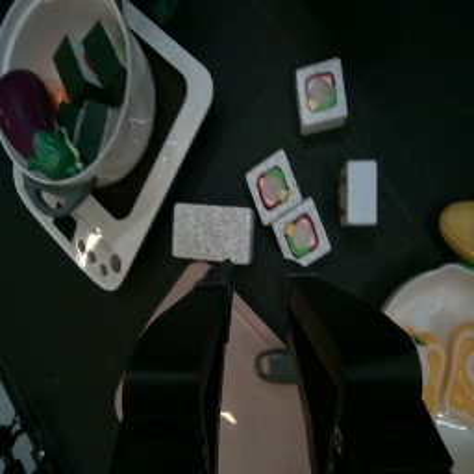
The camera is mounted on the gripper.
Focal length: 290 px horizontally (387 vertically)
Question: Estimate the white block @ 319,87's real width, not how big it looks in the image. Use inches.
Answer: 1.5 inches

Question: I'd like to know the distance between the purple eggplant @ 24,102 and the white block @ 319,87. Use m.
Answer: 0.223 metres

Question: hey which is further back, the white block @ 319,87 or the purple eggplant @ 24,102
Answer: The white block

